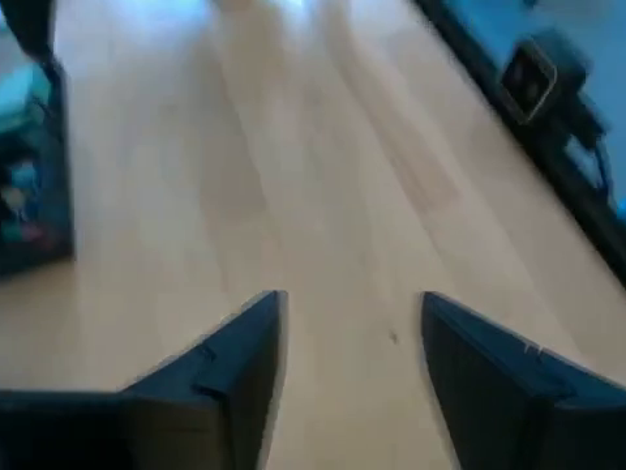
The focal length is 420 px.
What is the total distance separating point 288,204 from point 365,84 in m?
0.136

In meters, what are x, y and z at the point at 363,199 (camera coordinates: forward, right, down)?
(0.309, 0.036, -0.026)

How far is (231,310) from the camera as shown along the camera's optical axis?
27.5 cm

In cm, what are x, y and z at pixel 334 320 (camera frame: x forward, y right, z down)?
(26.6, 1.3, 5.4)

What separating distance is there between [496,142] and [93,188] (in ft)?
1.047

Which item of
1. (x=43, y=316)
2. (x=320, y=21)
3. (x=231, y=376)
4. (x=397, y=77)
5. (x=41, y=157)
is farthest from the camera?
(x=320, y=21)

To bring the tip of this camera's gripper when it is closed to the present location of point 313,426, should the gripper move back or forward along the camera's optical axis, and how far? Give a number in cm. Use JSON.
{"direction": "forward", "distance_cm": 12.7}

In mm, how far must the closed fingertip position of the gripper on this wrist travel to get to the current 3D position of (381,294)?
168

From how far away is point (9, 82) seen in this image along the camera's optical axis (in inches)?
13.29

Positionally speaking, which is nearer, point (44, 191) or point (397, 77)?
point (44, 191)

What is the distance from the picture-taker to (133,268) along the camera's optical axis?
0.972ft

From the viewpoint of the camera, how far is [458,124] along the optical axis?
338mm

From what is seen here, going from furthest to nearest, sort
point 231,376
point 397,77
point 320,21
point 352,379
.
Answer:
1. point 320,21
2. point 397,77
3. point 352,379
4. point 231,376

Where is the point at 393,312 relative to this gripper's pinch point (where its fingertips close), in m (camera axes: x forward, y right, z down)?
(0.156, 0.042, 0.029)

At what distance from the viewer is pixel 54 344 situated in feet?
0.897

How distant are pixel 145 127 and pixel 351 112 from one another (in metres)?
0.177

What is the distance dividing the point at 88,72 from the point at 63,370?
28.7cm

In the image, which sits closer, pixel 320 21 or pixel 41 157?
pixel 41 157

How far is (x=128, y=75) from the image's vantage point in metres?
0.398

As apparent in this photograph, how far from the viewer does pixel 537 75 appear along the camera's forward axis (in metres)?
0.294

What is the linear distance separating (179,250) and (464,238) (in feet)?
0.654

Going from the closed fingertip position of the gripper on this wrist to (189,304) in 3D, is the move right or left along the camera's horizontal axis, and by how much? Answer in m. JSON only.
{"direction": "left", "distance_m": 0.091}

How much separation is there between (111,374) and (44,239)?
0.349ft

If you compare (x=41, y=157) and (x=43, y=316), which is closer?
(x=43, y=316)

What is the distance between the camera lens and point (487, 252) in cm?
28.2

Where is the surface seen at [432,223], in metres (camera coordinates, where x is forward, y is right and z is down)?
(0.295, 0.083, -0.008)

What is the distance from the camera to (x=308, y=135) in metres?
0.343
